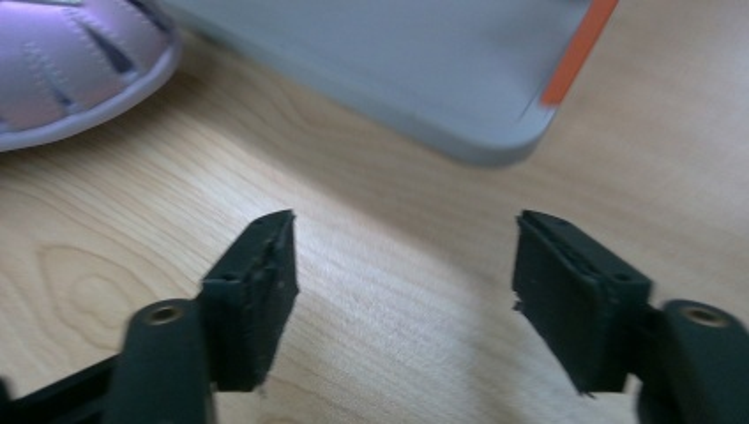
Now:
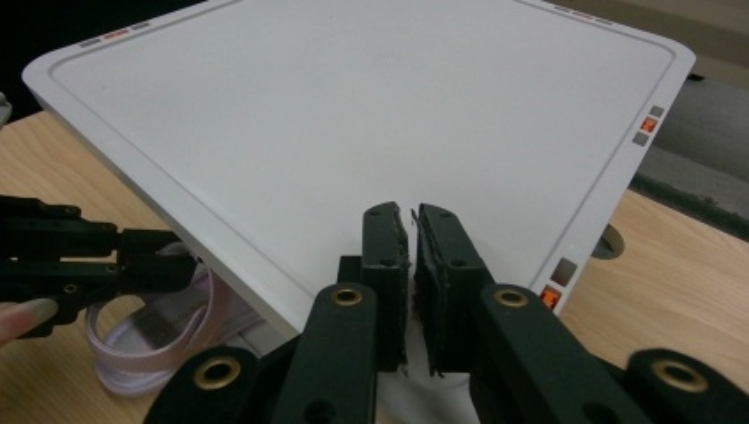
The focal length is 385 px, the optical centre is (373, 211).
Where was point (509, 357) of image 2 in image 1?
on the gripper
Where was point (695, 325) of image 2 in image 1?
out of view
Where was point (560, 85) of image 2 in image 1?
out of view
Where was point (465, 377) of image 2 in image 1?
on the gripper
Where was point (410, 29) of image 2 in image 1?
out of view
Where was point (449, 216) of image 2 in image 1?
on the gripper
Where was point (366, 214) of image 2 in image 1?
on the gripper
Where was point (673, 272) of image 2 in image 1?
out of view
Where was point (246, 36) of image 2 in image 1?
out of view
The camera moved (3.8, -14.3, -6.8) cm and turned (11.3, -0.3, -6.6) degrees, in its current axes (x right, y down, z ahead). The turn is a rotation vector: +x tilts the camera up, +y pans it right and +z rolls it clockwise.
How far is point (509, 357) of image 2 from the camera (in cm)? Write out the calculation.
Same point in image 1: it moves with the camera, so can't triangulate
Estimated depth ≈ 5.7 cm
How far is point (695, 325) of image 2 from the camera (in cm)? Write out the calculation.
Same point in image 1: out of view, so can't triangulate
Estimated depth ≈ 28.8 cm
